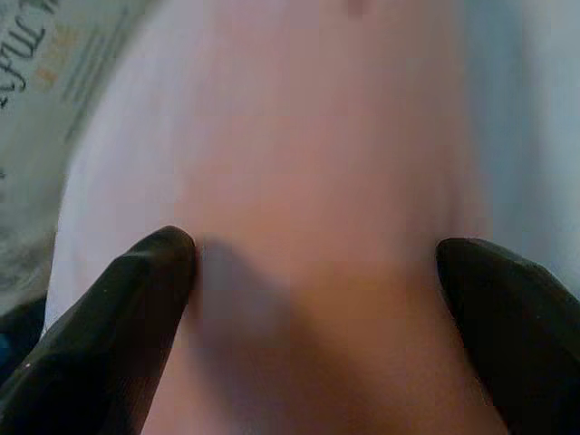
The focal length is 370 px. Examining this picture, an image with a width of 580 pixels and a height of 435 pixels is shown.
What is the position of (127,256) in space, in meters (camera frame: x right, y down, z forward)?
(-0.033, 0.009, 0.077)

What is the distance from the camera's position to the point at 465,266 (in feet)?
0.278

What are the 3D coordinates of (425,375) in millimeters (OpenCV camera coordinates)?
(32, 36, 85)

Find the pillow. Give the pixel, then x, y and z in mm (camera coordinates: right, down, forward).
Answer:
(317, 236), at (8, 5, 97)

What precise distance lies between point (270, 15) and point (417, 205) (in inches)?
2.98

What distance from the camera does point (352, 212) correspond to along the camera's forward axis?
0.318 feet

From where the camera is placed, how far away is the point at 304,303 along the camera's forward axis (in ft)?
0.305

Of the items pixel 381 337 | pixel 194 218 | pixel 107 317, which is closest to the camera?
pixel 107 317

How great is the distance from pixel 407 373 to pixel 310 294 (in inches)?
1.12

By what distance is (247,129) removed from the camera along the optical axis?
0.116 m

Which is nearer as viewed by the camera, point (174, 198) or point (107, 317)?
point (107, 317)

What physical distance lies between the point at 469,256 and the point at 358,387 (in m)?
0.039

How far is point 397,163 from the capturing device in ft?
0.330

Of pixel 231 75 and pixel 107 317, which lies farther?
pixel 231 75

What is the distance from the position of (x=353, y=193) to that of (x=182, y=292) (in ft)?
0.164

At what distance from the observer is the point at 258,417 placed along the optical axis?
0.287 feet

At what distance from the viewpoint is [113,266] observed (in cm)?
7.4

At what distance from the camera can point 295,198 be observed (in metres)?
0.102
